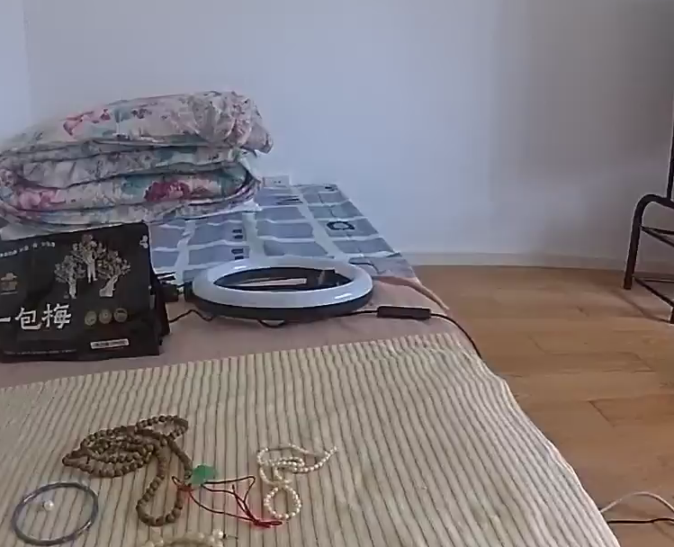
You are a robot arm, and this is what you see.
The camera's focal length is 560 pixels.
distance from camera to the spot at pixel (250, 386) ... 0.54 m.
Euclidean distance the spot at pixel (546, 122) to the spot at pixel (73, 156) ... 1.62 m.
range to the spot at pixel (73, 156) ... 1.29 m.
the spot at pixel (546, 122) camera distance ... 1.96 m.
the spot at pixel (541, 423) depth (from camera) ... 1.09 m.
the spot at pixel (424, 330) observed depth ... 0.69 m.
